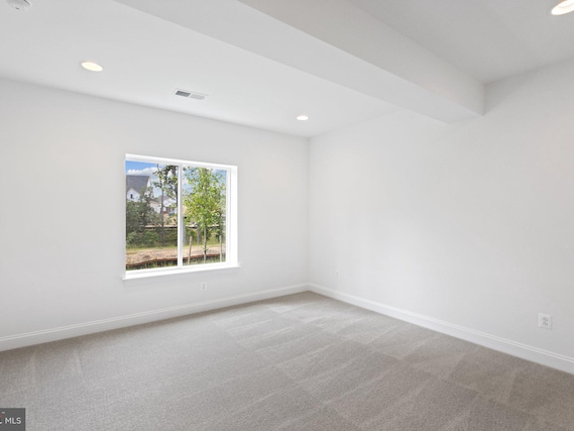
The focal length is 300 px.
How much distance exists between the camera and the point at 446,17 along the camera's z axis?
2.07 metres

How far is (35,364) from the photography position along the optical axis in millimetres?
2594

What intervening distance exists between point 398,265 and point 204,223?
276 cm

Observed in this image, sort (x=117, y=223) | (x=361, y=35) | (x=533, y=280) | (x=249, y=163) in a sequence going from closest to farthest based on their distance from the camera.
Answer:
(x=361, y=35), (x=533, y=280), (x=117, y=223), (x=249, y=163)

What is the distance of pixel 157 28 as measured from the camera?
209 cm

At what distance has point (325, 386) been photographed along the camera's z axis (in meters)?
2.36

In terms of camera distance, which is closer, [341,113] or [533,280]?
[533,280]

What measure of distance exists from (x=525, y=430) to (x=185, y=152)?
162 inches

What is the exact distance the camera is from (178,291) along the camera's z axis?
3.90 m

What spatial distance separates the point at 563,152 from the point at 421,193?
1.31 metres

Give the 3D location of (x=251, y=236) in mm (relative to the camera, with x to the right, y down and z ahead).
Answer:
(-548, 326, 4591)

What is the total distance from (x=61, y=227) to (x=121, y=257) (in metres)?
0.69

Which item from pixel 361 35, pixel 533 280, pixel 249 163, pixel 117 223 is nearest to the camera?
pixel 361 35

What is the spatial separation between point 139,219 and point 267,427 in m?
2.89

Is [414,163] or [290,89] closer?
[290,89]

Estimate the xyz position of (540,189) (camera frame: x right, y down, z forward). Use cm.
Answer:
(230, -24, 280)

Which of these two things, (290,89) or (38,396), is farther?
(290,89)

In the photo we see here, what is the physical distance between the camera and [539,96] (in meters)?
2.81

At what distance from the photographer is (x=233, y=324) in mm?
3611

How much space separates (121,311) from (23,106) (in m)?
2.40

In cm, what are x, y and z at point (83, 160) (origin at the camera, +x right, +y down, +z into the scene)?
(-226, -60, 326)

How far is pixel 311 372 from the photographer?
255cm

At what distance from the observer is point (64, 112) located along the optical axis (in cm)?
313
